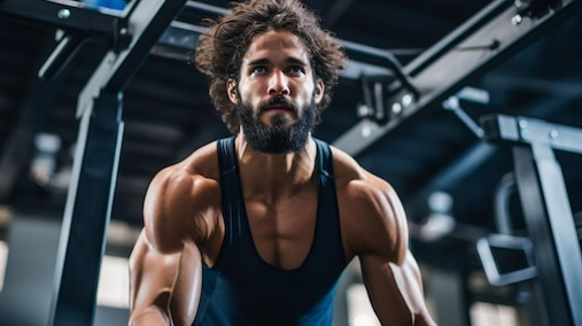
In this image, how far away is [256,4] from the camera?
207 centimetres

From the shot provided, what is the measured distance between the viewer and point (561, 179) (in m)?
2.72

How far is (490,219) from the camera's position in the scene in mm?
8334

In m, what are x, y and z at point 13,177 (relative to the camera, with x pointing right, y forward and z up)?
(-2.81, 6.83, -0.15)

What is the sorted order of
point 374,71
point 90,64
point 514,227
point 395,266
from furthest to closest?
point 514,227
point 90,64
point 374,71
point 395,266

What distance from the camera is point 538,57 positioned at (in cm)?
507

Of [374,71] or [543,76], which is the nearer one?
[374,71]

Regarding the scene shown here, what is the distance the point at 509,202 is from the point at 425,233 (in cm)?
100

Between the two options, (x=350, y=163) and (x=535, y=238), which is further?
(x=535, y=238)

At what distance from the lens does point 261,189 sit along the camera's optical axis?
6.11ft

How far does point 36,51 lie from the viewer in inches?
205

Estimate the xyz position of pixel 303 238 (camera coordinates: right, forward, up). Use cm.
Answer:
(3, 181, -20)

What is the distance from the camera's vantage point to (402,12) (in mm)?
4761

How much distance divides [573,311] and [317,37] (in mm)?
1351

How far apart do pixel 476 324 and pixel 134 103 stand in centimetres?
557

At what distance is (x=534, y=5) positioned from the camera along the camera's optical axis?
2.31 metres

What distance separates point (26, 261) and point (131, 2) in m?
5.71

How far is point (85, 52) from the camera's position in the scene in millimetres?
5148

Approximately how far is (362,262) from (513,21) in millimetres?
1102

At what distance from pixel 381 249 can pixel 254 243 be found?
351mm

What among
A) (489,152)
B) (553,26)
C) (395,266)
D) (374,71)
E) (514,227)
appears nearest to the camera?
(395,266)

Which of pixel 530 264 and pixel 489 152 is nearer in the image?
pixel 530 264

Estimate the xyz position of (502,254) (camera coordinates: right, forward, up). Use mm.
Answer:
(1061, 3420, -458)
